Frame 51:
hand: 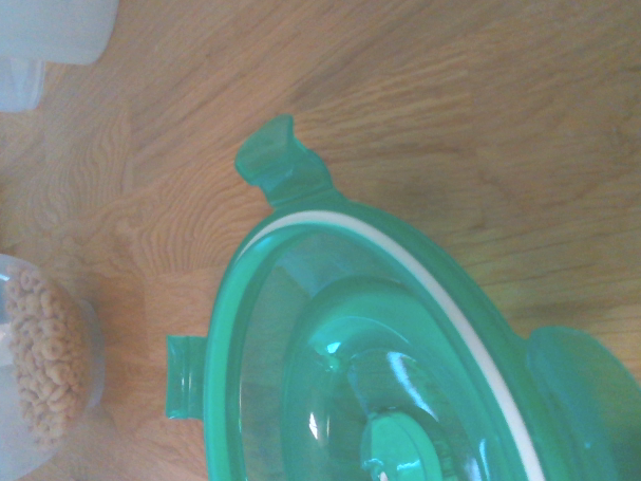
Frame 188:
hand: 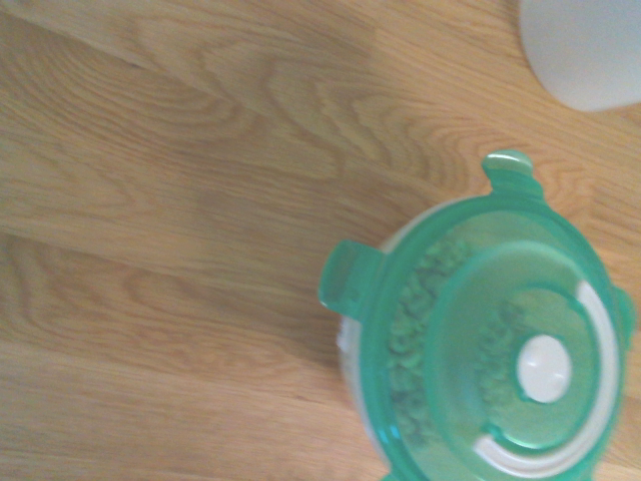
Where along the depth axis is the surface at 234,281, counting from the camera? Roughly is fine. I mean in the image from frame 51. 8 inches
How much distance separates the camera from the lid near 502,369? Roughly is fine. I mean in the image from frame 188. 11 inches
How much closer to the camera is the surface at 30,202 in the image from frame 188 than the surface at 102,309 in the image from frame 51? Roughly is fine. 5 inches
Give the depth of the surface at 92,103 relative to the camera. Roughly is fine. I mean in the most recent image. 12 inches
